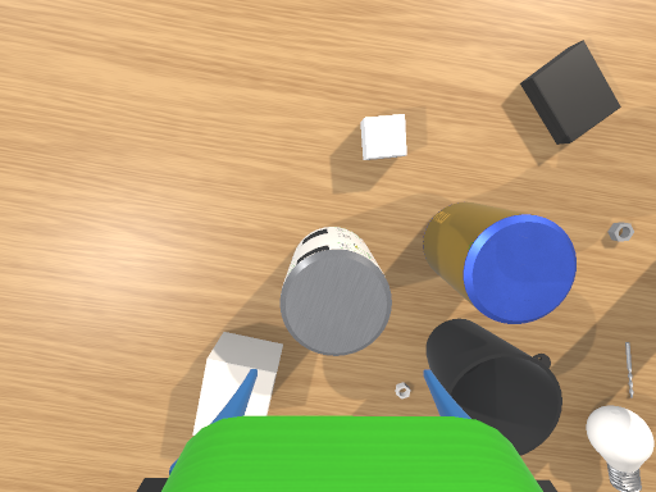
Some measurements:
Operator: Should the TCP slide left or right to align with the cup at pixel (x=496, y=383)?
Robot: right
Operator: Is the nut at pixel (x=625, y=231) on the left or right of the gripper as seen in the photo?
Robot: right
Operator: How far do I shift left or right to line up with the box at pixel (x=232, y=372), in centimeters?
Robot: 8.5 centimeters to the left
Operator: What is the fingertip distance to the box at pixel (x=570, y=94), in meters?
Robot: around 0.301 meters
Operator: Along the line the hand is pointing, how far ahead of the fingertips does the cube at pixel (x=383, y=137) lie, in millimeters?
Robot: around 171 millimeters
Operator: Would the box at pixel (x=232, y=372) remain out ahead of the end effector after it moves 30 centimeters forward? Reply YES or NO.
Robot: NO
